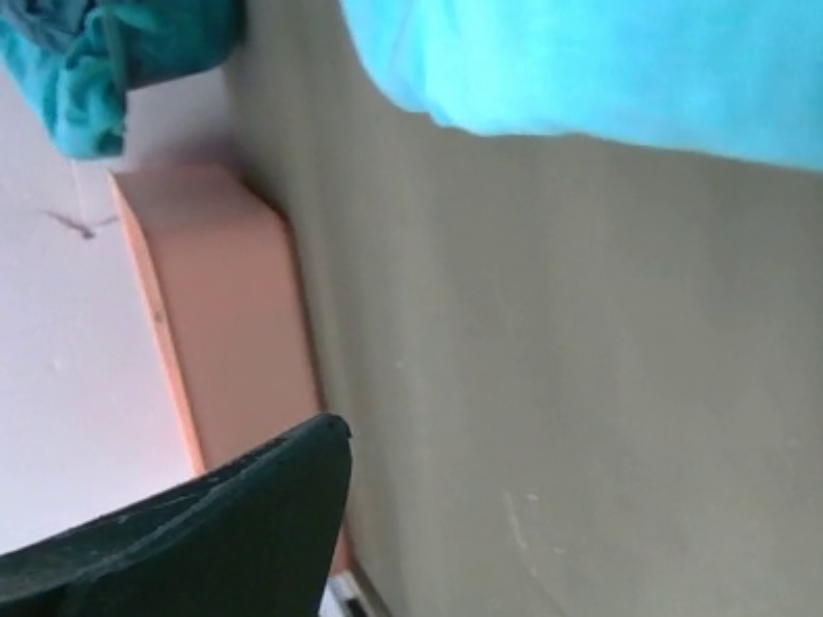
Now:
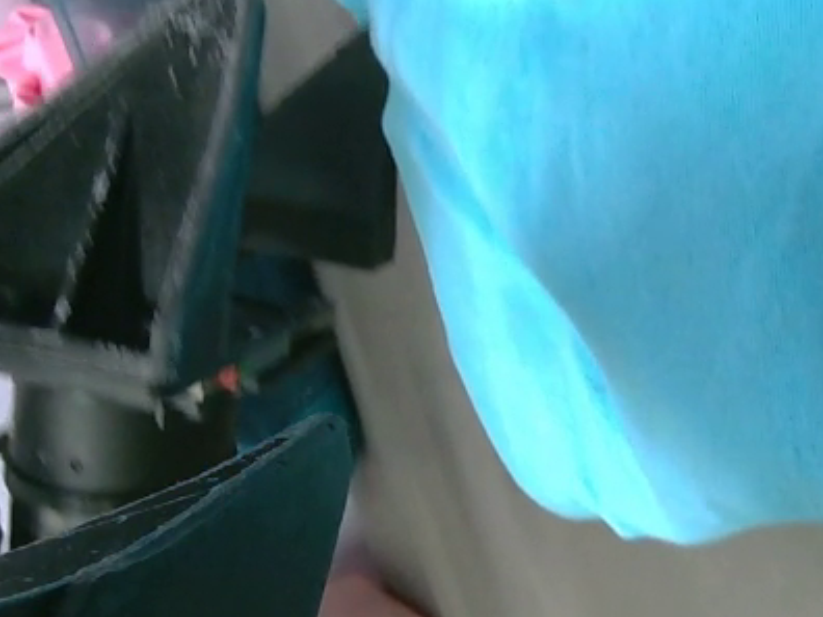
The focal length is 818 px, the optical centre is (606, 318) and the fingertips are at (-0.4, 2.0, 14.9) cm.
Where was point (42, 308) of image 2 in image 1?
out of view
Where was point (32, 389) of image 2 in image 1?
out of view
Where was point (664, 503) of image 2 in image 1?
[471, 90]
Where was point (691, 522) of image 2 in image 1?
[487, 110]
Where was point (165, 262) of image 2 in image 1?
out of view
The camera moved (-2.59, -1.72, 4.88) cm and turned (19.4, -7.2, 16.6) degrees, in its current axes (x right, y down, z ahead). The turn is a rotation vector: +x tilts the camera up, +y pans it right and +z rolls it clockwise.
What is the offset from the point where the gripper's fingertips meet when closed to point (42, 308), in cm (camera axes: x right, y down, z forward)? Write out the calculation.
Match in image 1: out of view, so can't triangulate
Depth by eye ≈ 17.0 cm
Right of the camera ≈ -11.9 cm
Down from the camera ≈ -0.2 cm
From the fingertips = (right, down, depth) - fingertips = (-11.9, -0.2, 17.0) - (-0.4, 2.0, 14.9) = (-11.5, -2.2, 2.1) cm
Would the fingertips close on that exact spot? no
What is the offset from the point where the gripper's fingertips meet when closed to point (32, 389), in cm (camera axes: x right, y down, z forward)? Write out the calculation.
Match in image 1: out of view, so can't triangulate
Depth by eye ≈ 21.1 cm
Right of the camera ≈ -15.1 cm
Down from the camera ≈ 1.9 cm
From the fingertips = (right, down, depth) - fingertips = (-15.1, 1.9, 21.1) - (-0.4, 2.0, 14.9) = (-14.7, -0.1, 6.2) cm
Would the fingertips close on that exact spot? no
